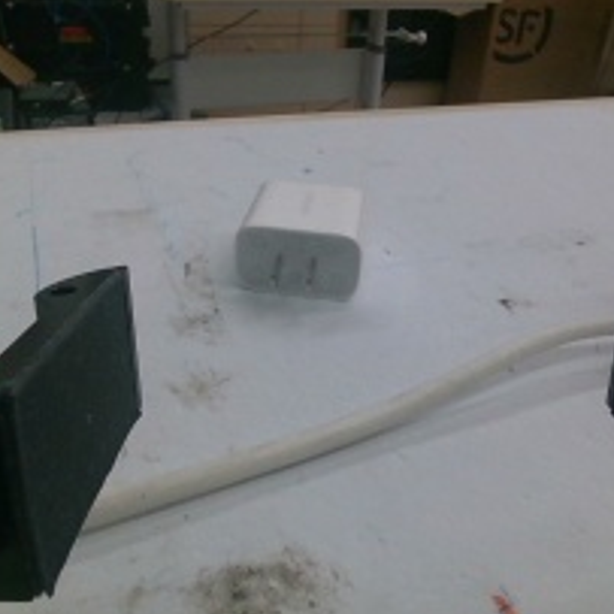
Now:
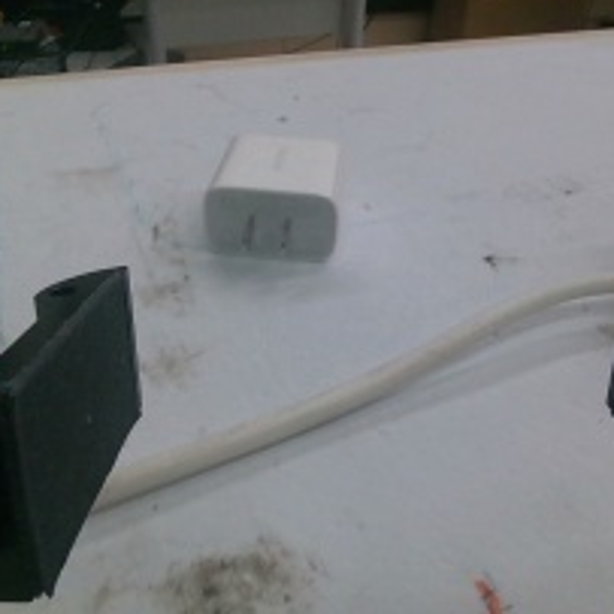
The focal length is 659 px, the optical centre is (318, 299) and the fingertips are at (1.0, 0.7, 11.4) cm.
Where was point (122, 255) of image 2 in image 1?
[155, 288]
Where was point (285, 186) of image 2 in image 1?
[312, 226]
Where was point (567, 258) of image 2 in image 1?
[579, 303]
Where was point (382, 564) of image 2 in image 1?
[403, 576]
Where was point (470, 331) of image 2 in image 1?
[487, 364]
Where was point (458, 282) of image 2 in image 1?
[475, 322]
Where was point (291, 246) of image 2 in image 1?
[316, 283]
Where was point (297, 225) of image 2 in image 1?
[323, 263]
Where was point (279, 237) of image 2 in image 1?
[305, 274]
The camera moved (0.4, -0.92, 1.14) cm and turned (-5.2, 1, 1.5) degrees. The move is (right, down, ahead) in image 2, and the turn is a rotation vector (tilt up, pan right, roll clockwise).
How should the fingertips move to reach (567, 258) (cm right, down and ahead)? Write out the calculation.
Match in image 1: (579, 303)
Lens distortion: small
Without the rotation = (579, 303) rotated by (5.2, -1, -1.5) degrees = (566, 237)
Disparity in y = 237 - 258 = -21 px
Pixels from centre = 237 - 299 = -62 px
Depth = (focal length * move down - pixels from centre * move ahead) / disparity = (659 * (-0.92) - (-62) * 1.14) / (-21) = (-606.28 - (-70.68)) / (-21) = -535.6 / (-21) = 25.5 cm
Right of the camera = (x - centre x) * depth / focal length = (567 - 318) * 25.5 / 659 = 9.6 cm
Down from the camera = (y - centre y) * depth / focal length = (258 - 299) * 25.5 / 659 = -1.6 cm
Offset = (right, down, depth) - fingertips = (9.6, -1.6, 25.5) - (1.0, 0.7, 11.4) = (8.6, -2.3, 14.1) cm
Would the fingertips close on that exact spot? no
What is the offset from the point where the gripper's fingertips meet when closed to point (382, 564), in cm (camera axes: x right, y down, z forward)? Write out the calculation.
Match in image 1: (403, 576)
Lens distortion: small
Without the rotation = (403, 576) rotated by (5.2, -1, -1.5) degrees = (395, 505)
Disparity in y = 505 - 564 = -59 px
Pixels from centre = 505 - 299 = 206 px
Depth = (focal length * move down - pixels from centre * move ahead) / disparity = (659 * (-0.92) - 206 * 1.14) / (-59) = (-606.28 - 234.84) / (-59) = -841.12 / (-59) = 14.3 cm
Right of the camera = (x - centre x) * depth / focal length = (382 - 318) * 14.3 / 659 = 1.4 cm
Down from the camera = (y - centre y) * depth / focal length = (564 - 299) * 14.3 / 659 = 5.8 cm
Offset = (right, down, depth) - fingertips = (1.4, 5.8, 14.3) - (1.0, 0.7, 11.4) = (0.4, 5.1, 2.9) cm
Would the fingertips close on that exact spot? no
